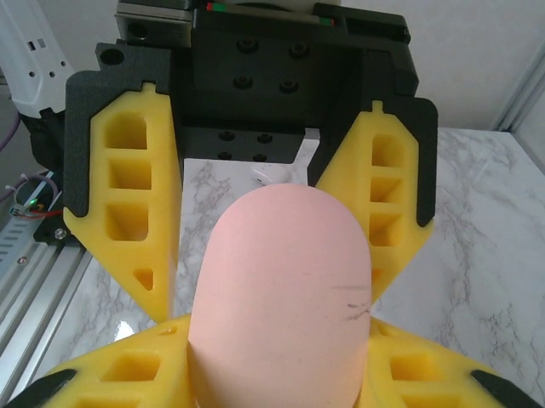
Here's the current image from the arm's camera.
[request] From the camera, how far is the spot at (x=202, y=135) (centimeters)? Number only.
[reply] 14.0
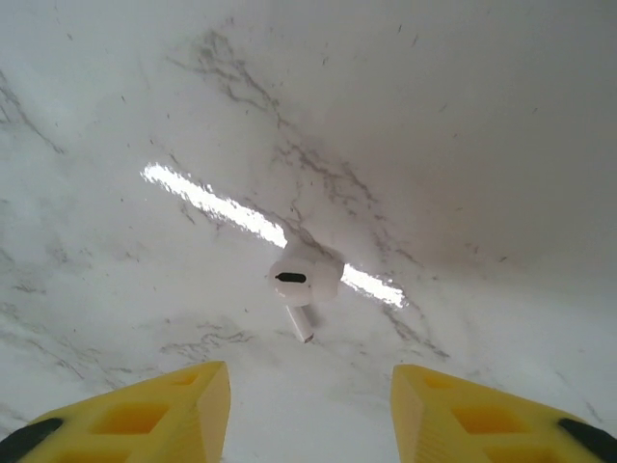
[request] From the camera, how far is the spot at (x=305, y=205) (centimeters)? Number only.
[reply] 11.7
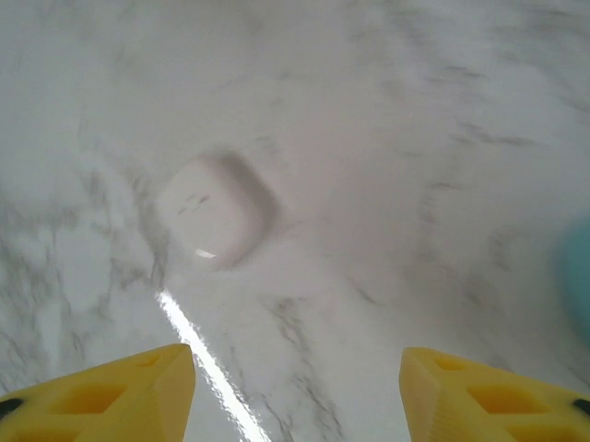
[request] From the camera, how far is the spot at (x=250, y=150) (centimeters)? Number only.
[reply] 20.2
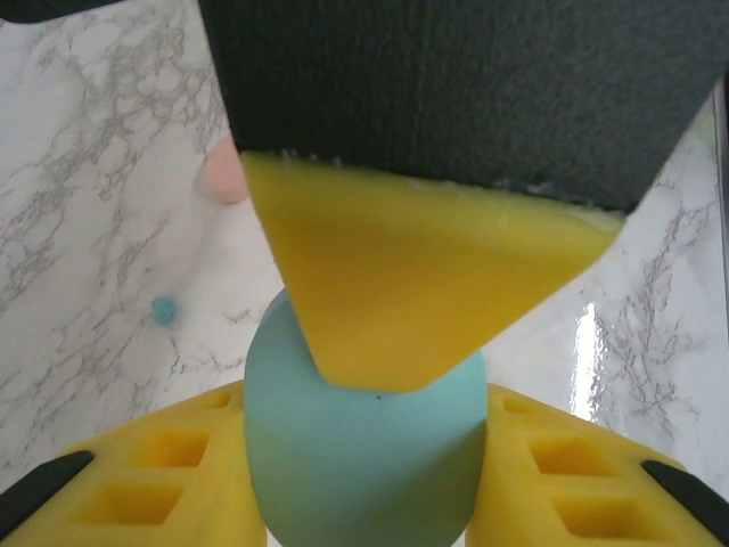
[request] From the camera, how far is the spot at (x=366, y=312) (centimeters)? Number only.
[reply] 5.1
